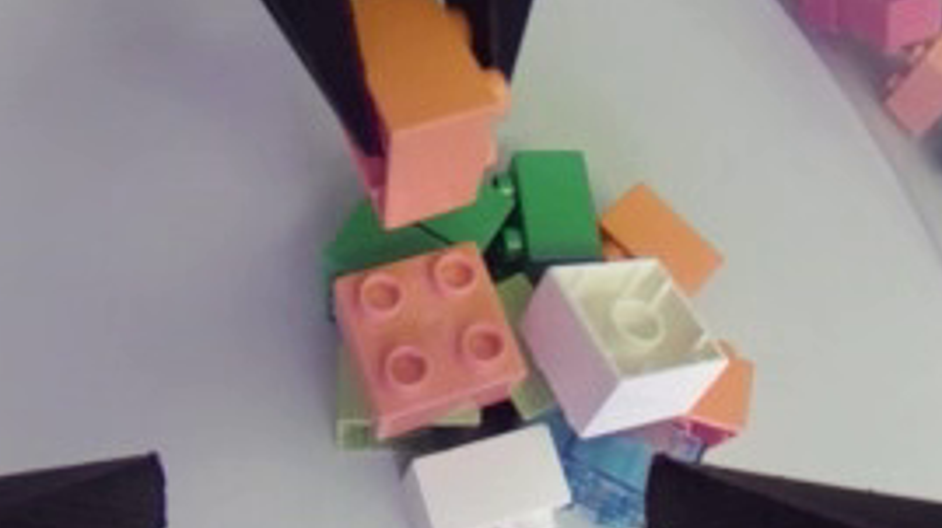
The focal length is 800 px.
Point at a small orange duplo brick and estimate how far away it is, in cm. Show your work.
Position in the image: (639, 225)
Edges: (615, 202), (702, 283)
Span in the image = sqrt((702 - 615)**2 + (283 - 202)**2) = 119 px
True span ~ 3.1 cm
Depth = focal length * true span / span in the image = 800 * 3.1 / 119 = 20.8 cm
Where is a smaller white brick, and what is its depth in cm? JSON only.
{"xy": [485, 487], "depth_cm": 16.9}
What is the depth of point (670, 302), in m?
0.171
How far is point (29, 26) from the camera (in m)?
0.247
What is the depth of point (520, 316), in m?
0.186
